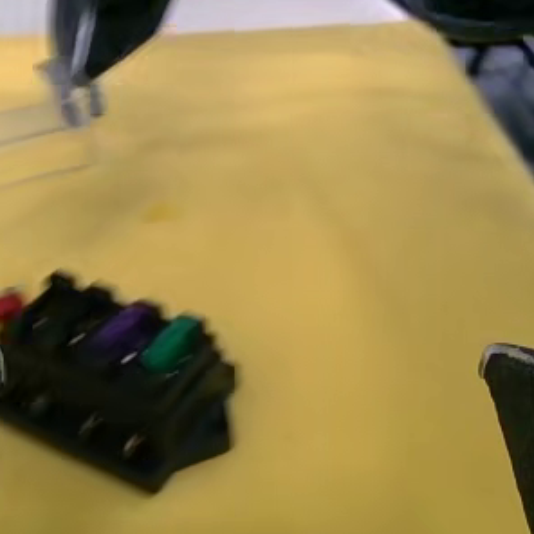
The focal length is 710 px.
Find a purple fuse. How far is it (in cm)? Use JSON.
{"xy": [123, 327], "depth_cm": 18.9}
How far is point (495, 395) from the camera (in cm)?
10.0
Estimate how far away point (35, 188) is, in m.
0.304
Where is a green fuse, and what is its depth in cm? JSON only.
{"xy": [175, 343], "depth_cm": 17.9}
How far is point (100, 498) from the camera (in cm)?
18.1
